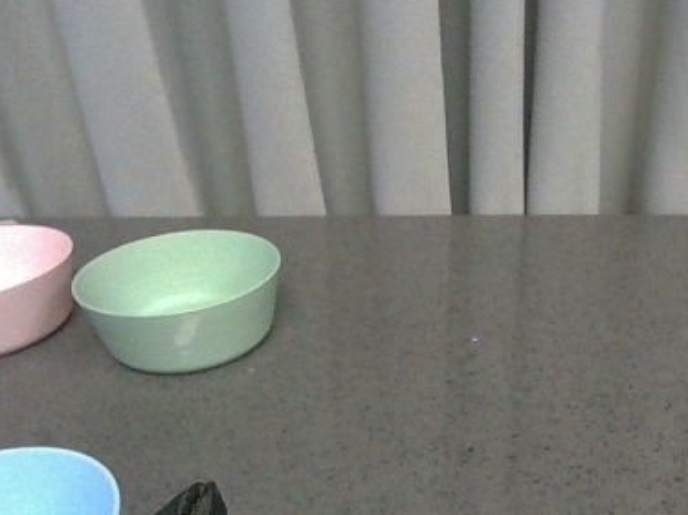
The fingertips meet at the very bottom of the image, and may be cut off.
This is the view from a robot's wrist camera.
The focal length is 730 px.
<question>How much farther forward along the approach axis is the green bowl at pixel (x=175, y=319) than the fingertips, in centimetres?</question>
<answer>25.7 cm</answer>
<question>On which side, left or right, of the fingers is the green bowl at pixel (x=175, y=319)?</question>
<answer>left</answer>
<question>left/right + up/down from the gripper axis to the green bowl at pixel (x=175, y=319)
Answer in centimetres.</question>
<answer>14.7 cm to the left / 11.5 cm down</answer>
